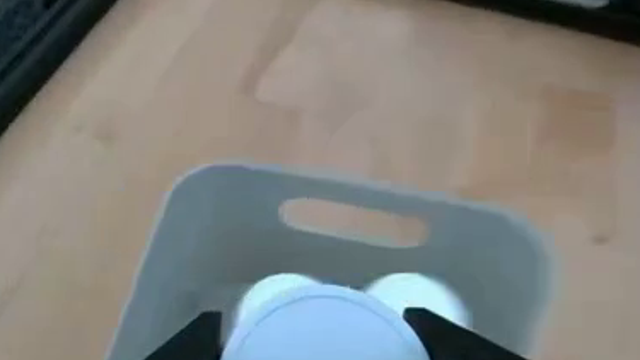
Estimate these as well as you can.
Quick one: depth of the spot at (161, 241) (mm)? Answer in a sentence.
The distance between the lens and the spot at (161, 241) is 193 mm.
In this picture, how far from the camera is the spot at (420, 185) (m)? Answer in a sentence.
The estimated depth of the spot at (420, 185) from the camera is 0.324 m.
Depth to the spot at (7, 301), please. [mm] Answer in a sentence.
Looking through the camera, the spot at (7, 301) is about 248 mm away.
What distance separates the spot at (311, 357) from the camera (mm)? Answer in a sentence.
From the viewpoint of this photo, the spot at (311, 357) is 87 mm away.
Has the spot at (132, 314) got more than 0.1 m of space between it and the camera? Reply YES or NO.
YES
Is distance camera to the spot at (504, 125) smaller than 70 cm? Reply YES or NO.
YES
